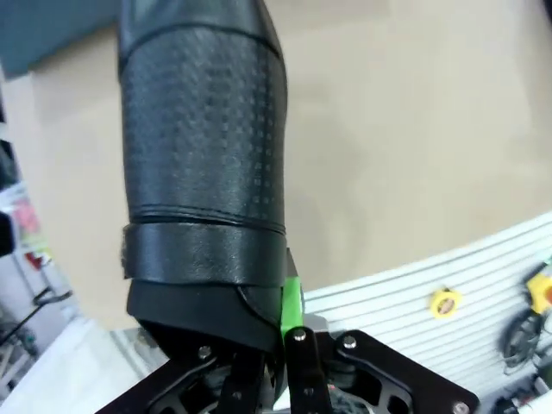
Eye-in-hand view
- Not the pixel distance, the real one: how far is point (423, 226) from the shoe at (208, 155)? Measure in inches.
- 12.8 inches
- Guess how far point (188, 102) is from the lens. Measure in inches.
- 4.0 inches
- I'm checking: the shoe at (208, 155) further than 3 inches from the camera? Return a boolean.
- True
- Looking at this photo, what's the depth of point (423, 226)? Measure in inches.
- 13.9 inches
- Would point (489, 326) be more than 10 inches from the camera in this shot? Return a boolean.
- True
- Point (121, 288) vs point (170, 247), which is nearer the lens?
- Point (170, 247)
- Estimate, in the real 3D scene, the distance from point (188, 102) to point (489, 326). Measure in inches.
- 29.7 inches
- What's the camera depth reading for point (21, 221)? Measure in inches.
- 45.0 inches
